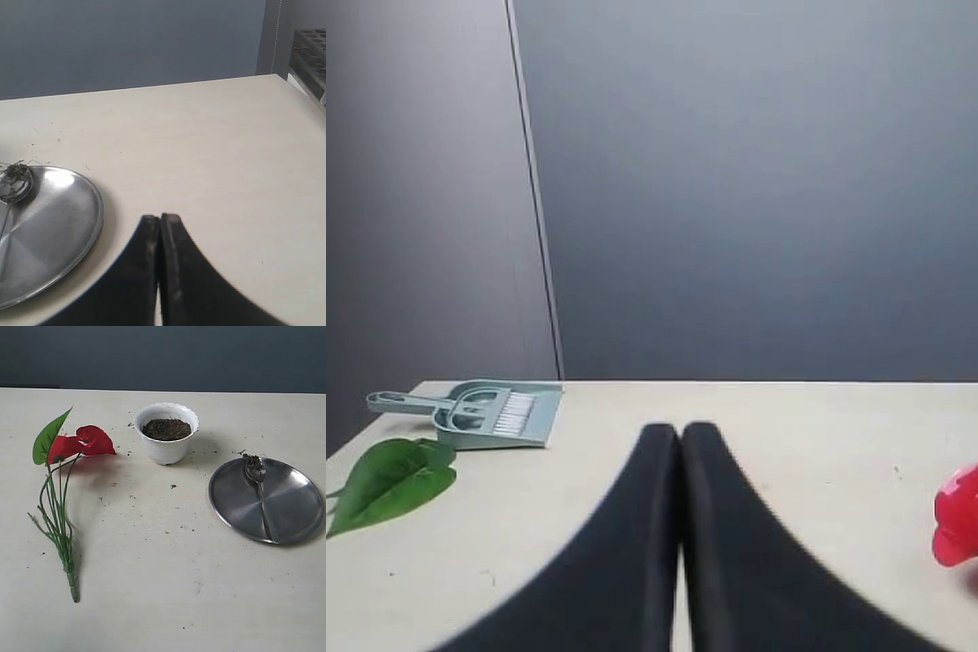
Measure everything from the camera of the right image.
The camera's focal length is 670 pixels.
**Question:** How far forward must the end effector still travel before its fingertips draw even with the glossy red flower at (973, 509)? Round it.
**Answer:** 22 cm

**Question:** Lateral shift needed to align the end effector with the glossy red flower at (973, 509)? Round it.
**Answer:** right: 17 cm

